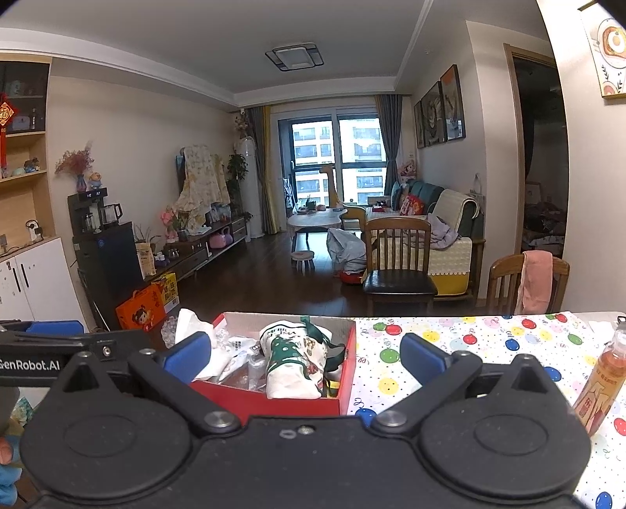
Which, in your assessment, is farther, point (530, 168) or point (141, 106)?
point (530, 168)

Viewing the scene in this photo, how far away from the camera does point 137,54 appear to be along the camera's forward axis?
194.2 cm

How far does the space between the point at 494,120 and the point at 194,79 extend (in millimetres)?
3411

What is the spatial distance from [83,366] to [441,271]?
2108 millimetres

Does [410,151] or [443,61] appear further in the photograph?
[410,151]

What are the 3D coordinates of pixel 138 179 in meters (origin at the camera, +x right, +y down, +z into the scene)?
(-1.752, -0.927, 2.590)

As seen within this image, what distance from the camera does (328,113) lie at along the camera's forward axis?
4.516 m

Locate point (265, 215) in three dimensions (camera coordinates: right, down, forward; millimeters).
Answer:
(-712, -919, 5001)

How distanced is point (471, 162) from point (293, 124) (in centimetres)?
364.4

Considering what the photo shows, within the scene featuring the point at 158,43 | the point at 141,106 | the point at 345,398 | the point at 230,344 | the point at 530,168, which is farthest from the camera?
the point at 530,168

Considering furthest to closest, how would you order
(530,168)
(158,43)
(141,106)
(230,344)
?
1. (530,168)
2. (141,106)
3. (158,43)
4. (230,344)

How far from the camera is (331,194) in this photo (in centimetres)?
476.5

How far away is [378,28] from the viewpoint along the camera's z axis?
2.121 meters

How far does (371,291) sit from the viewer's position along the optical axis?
1.637 metres

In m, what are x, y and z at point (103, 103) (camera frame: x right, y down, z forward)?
(-1.920, -1.554, 1.923)

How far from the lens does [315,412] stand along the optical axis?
0.354m

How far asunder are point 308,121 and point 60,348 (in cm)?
535.0

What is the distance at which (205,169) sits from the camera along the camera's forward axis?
3709 millimetres

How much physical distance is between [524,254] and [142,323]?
256.1 cm

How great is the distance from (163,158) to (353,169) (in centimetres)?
319.1

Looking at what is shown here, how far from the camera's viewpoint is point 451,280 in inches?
75.89

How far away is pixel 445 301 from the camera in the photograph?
7.065ft

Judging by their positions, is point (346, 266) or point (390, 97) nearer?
point (346, 266)
